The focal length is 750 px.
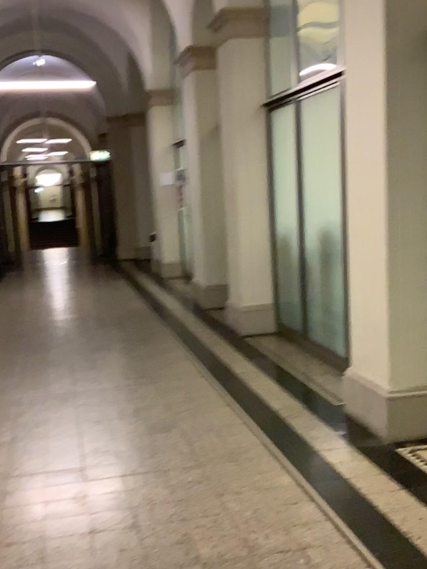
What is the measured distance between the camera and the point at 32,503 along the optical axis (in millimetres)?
3491

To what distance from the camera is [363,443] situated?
161 inches

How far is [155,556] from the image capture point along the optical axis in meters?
2.94

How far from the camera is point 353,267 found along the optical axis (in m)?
4.62

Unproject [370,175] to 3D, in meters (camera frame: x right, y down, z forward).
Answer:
(0.89, -0.62, 4.28)

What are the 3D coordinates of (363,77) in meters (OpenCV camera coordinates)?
(0.85, -1.18, 4.30)

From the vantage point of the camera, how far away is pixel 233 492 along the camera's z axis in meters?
3.53

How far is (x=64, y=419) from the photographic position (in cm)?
476

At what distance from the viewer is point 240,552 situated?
295cm

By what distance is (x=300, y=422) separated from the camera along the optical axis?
4484 millimetres

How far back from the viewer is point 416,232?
4.05m

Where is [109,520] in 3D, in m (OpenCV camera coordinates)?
(-0.45, 1.04, 3.27)
